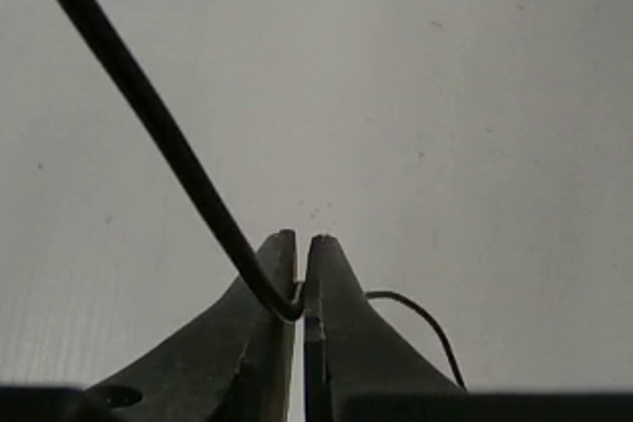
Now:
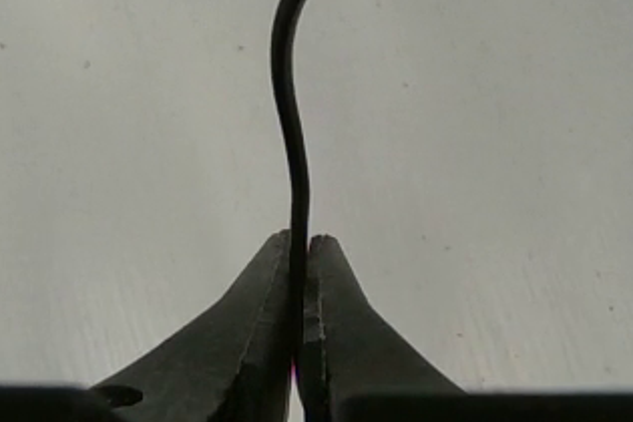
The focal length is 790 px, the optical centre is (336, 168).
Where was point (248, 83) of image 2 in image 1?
hidden
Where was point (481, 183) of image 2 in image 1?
out of view
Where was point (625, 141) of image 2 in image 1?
out of view
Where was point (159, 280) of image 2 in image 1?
out of view
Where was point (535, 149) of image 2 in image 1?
out of view
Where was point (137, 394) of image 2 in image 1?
on the gripper
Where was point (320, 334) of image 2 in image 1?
on the gripper
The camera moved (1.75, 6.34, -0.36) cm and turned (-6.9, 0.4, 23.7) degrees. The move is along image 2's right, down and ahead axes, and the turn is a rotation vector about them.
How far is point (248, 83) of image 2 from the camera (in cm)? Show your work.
Match in image 1: hidden, so can't triangulate
Depth by eye: about 33.4 cm
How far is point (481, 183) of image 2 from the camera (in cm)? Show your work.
Match in image 1: out of view, so can't triangulate
Depth by eye: about 32.6 cm
